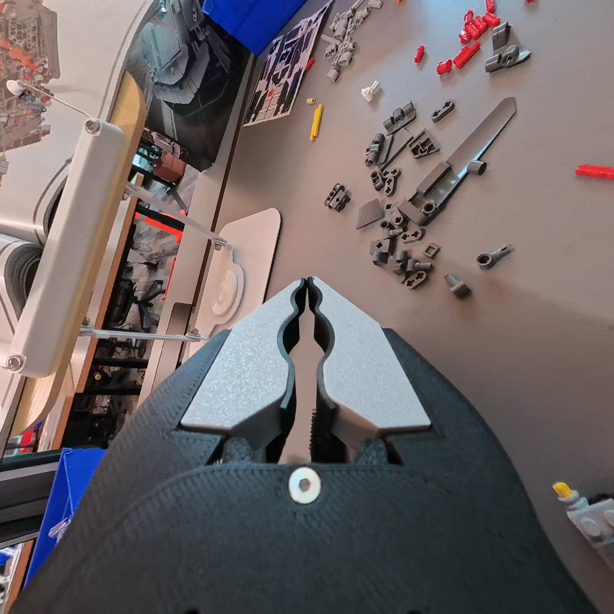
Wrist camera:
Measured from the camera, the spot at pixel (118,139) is 21.6 cm away.
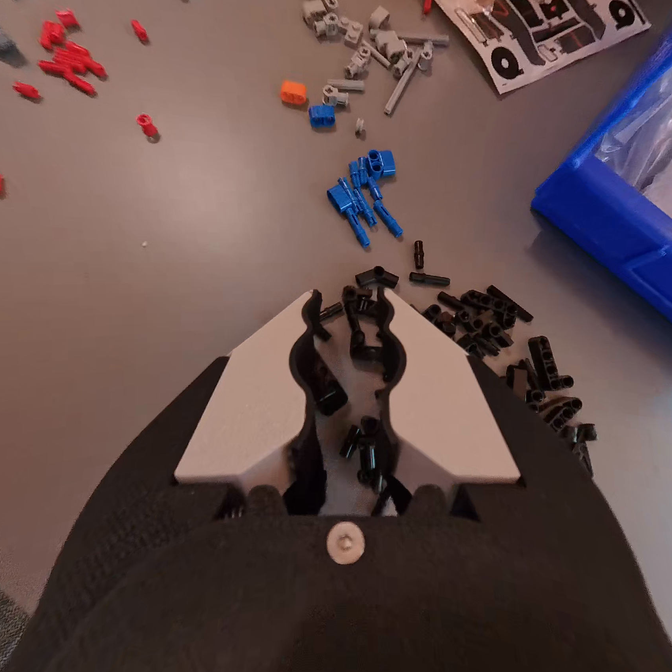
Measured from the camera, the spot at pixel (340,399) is 16.2 cm away.
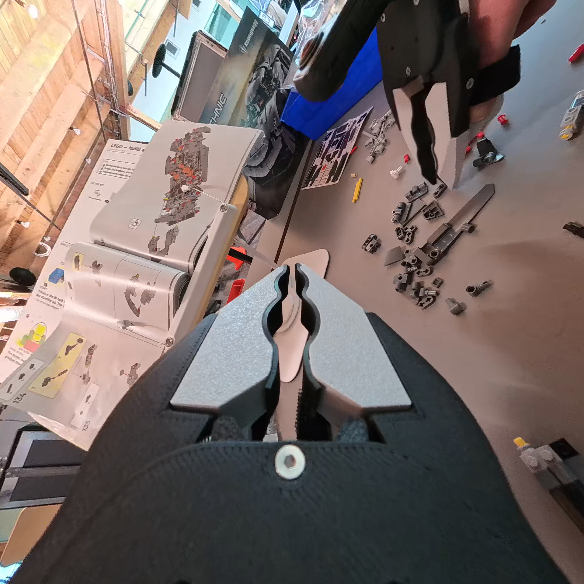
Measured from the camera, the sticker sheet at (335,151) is 51.6 cm away.
